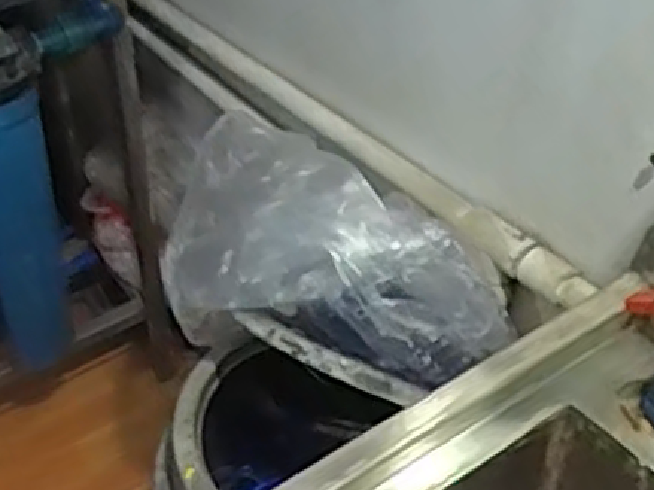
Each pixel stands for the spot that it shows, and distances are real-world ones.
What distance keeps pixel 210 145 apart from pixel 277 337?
0.261 meters

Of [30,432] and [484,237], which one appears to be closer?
[484,237]

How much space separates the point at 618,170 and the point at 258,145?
36.4 cm

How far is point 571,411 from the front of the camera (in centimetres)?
73.2

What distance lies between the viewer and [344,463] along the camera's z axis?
0.642 meters

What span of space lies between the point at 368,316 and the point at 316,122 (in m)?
0.380

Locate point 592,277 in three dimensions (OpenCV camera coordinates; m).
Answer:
(0.247, 0.030, 0.915)

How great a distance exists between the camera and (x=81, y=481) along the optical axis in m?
1.800

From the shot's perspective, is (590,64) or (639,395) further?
(590,64)

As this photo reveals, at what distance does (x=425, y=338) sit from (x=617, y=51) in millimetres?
304

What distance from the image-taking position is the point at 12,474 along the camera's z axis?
1.784m

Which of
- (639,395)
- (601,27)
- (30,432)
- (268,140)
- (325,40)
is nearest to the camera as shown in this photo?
(639,395)

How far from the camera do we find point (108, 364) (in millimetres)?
1901

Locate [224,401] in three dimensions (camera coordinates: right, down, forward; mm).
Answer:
(-130, 197, 1211)

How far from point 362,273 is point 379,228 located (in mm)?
53

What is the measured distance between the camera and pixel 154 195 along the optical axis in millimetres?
1651

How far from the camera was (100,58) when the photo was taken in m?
1.392

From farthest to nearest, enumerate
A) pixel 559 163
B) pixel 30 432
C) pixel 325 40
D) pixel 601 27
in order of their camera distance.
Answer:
1. pixel 30 432
2. pixel 325 40
3. pixel 559 163
4. pixel 601 27

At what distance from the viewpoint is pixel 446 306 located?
0.923m

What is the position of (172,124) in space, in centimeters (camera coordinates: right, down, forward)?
(-27.0, -21.0, 166.0)

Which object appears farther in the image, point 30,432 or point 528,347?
point 30,432

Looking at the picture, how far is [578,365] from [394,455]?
0.192 m

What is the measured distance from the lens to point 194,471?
1015 millimetres
